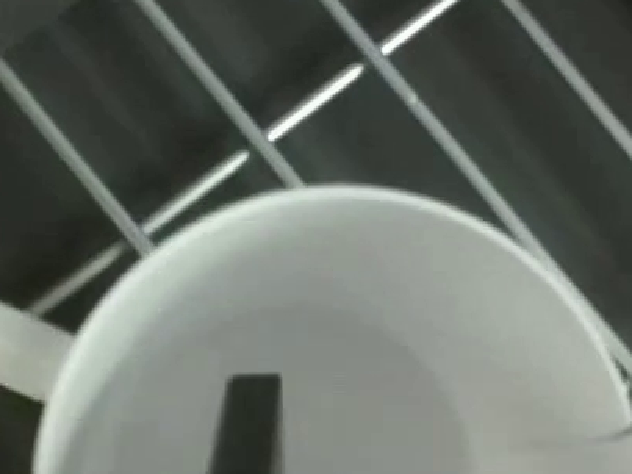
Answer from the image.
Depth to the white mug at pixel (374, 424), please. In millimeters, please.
Roughly 188 mm.
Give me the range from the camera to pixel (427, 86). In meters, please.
Looks like 0.243 m.
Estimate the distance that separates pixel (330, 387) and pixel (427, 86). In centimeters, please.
Roughly 8.1 cm.
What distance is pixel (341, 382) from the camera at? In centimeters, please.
About 18.8 cm.
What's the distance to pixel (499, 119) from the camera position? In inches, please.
Maybe 9.6 in.
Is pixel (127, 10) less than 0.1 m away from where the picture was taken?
no
